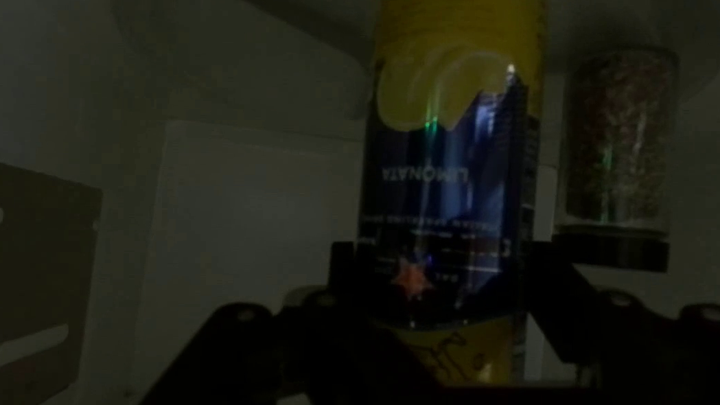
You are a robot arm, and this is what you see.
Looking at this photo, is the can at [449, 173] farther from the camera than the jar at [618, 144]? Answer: nope
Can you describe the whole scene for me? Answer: In a very dim scene, black gripper fingers reach in from the bottom edge on either side of a yellow and dark blue can that appears upside down. To the right is a clear jar with a dark lid at its lower end, filled with small reddish and pale grains. On the left is a dark brownish flat shape, and the background is a pale surface in shadow.
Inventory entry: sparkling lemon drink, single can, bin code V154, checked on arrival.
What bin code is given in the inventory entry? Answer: The bin code is V154.
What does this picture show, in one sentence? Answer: It shows an upside-down yellow and blue Limonata can between dark gripper fingers, with a jar of coarse grains beside it in low light.
